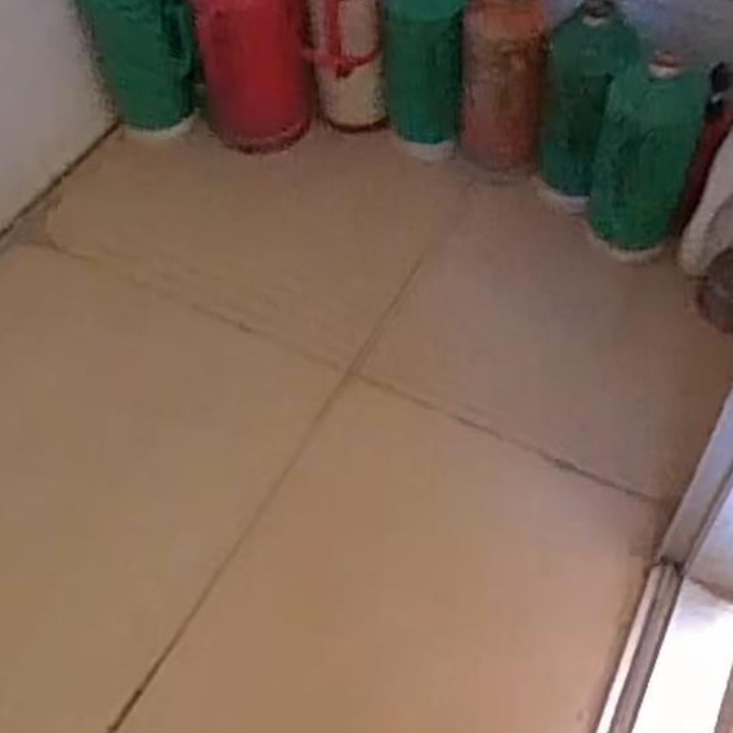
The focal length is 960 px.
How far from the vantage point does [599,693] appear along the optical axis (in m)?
1.111

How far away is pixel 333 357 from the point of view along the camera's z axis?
4.662ft

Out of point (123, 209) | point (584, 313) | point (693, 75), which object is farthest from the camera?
point (123, 209)

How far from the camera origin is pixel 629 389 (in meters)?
1.324

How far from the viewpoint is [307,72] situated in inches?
60.32

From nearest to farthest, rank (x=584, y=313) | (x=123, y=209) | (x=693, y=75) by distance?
(x=693, y=75), (x=584, y=313), (x=123, y=209)

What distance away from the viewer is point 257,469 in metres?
1.469

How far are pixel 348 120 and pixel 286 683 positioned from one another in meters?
0.889

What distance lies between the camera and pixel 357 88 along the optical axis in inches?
60.49

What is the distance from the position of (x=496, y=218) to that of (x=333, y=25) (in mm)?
396

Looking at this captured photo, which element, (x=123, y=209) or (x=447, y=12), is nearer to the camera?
(x=447, y=12)

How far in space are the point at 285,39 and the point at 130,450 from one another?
0.668m

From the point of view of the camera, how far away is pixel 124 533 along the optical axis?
4.659 feet

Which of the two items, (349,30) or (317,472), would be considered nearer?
(317,472)

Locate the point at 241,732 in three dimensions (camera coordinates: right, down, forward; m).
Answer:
(-0.141, 0.420, 1.168)

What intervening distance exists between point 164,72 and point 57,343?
0.511 meters

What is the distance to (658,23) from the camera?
51.44 inches

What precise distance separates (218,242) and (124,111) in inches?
13.97

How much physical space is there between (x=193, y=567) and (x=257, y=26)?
0.829 meters

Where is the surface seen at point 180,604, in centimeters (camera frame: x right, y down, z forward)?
(-25.9, 33.3, 142.1)

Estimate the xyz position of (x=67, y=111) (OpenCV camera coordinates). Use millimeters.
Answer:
(-484, -417, 1573)

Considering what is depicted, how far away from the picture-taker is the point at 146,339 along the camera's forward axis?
1445 millimetres
